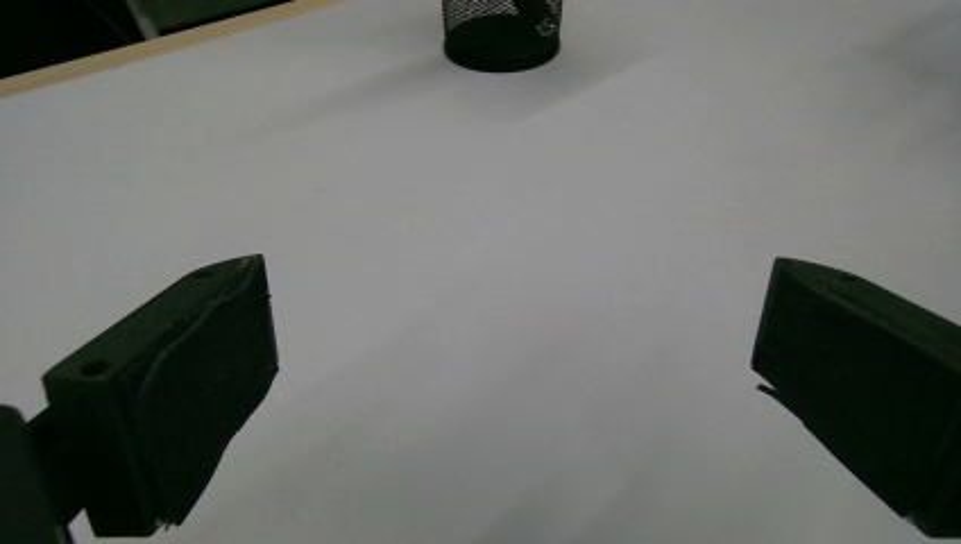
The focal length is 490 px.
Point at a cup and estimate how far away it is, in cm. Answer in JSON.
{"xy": [499, 35], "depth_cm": 31.4}
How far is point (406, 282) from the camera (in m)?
0.206
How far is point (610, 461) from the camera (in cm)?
15.3
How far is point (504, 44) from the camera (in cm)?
31.9
